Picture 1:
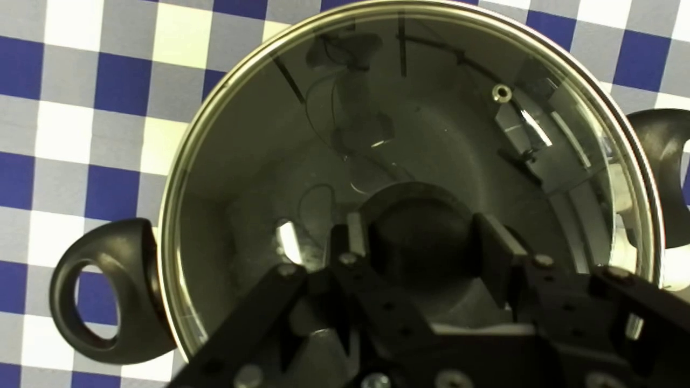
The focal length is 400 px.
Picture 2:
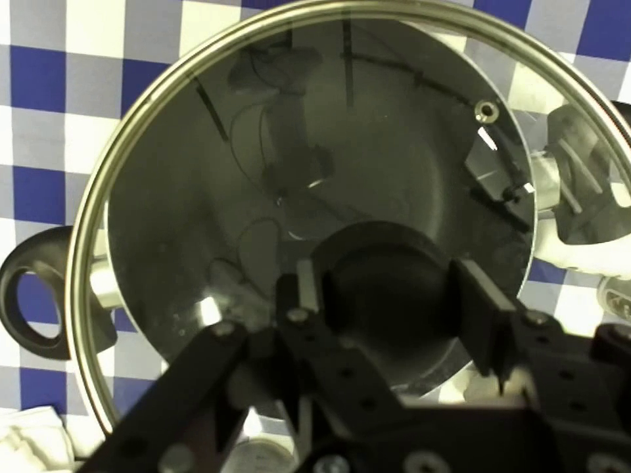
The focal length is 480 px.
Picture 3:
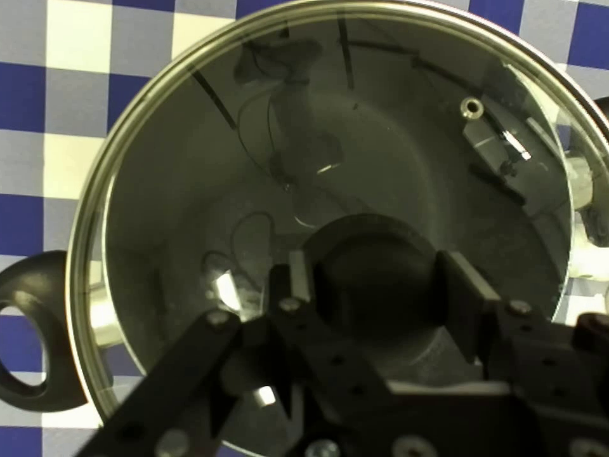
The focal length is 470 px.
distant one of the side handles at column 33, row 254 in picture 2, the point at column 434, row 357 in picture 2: the side handles at column 33, row 254 in picture 2
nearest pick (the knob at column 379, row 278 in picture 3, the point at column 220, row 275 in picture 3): the knob at column 379, row 278 in picture 3
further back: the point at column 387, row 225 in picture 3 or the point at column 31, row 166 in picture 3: the point at column 31, row 166 in picture 3
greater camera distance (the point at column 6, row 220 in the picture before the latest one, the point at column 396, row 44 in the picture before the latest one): the point at column 6, row 220 in the picture before the latest one
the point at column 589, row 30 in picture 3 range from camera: 349 millimetres
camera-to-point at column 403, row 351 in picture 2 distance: 153 millimetres
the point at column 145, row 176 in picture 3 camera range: 206 millimetres
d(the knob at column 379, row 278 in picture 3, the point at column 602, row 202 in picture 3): 125 millimetres
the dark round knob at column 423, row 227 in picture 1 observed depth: 153 millimetres
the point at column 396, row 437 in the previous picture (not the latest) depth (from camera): 78 millimetres
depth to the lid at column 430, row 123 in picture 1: 213 millimetres
